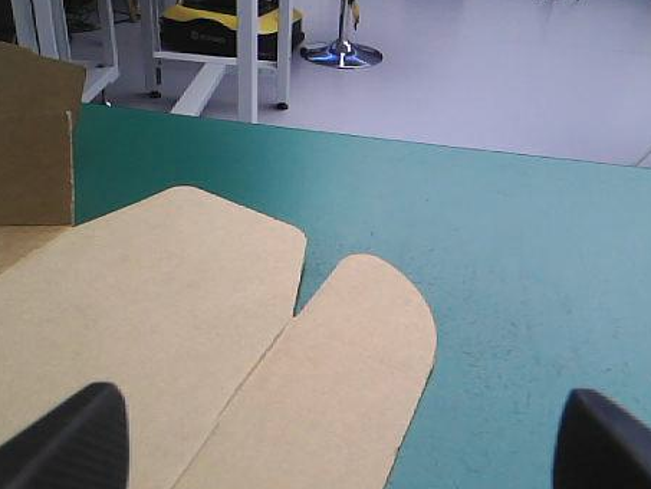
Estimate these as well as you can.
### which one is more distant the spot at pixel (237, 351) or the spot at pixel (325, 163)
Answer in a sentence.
Of the pair the spot at pixel (237, 351) and the spot at pixel (325, 163), the one farther out is the spot at pixel (325, 163).

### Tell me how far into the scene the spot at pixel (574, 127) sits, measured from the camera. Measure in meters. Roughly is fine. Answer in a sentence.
The spot at pixel (574, 127) has a depth from the camera of 2.7m.

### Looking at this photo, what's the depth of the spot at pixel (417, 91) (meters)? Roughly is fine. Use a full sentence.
The distance between the camera and the spot at pixel (417, 91) comes out to 3.0m.

